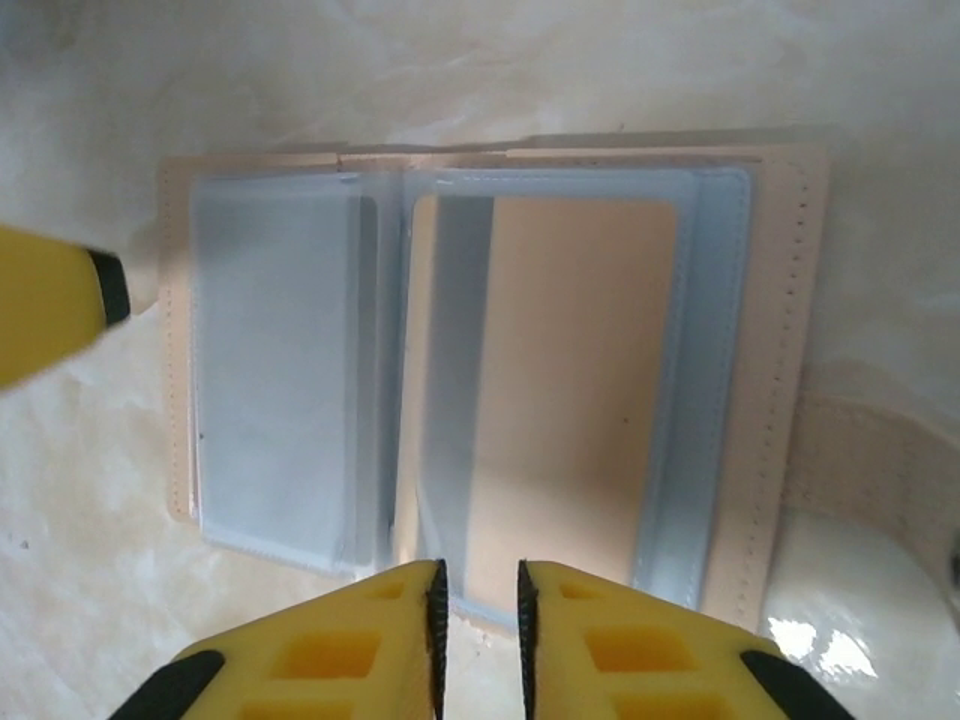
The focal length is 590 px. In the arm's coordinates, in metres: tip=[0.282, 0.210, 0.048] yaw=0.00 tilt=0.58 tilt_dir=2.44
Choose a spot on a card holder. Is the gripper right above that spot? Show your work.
Card holder: at (570, 375)
Where the gripper would land: (555, 520)
Offset right in the picture ~ 0.002 m
Offset up in the picture ~ 0.031 m
Picture right, in the arm's axes = (cos(yaw), sin(yaw)) = (cos(0.00), sin(0.00)) = (1.000, 0.000)
Picture up, in the arm's axes = (-sin(yaw), cos(yaw)) = (0.000, 1.000)
Move = offset right * picture right + offset up * picture up = 0.002 * (1.000, 0.000) + 0.031 * (0.000, 1.000) = (0.002, 0.031) m
New position = tip + move = (0.282, 0.210) + (0.002, 0.031) = (0.284, 0.241) m
Length of the move = sqrt(0.002**2 + 0.031**2) = 0.031 m
Lined up (within 0.02 m)? 0.031 >= 0.02, so no
